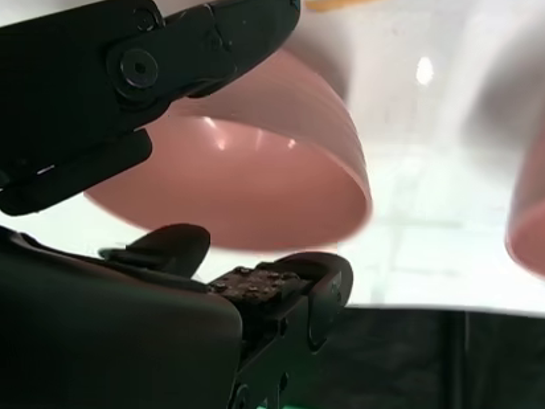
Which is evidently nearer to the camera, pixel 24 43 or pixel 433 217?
pixel 24 43

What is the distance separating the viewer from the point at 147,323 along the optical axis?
0.234ft

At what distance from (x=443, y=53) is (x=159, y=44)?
14.5 centimetres

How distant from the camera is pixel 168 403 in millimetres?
76

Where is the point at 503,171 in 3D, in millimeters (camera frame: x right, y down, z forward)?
(121, -17, 277)

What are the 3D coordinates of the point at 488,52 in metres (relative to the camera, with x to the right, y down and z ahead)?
(0.083, -0.059, 0.200)

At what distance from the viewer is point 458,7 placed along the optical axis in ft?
0.60

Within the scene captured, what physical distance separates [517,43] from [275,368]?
156 millimetres

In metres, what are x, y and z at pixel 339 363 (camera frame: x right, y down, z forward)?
(0.092, 0.220, 0.737)

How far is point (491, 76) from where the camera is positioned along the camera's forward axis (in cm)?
21.2

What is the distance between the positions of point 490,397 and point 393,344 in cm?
13.5

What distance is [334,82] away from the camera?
227mm

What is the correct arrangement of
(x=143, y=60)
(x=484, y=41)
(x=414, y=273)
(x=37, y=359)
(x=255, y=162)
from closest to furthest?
(x=37, y=359)
(x=143, y=60)
(x=484, y=41)
(x=255, y=162)
(x=414, y=273)

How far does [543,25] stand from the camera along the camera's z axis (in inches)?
7.28

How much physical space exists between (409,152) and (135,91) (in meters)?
0.21

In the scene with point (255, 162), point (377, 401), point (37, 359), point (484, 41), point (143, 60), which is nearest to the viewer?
point (37, 359)

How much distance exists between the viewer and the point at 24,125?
0.07 metres

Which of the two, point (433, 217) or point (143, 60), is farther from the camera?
point (433, 217)

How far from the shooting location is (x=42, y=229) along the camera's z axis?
444mm

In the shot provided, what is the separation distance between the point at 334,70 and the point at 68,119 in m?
0.16

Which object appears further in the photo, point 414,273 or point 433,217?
point 414,273

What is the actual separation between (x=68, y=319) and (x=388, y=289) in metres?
0.45

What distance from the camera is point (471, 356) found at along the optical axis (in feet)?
2.33
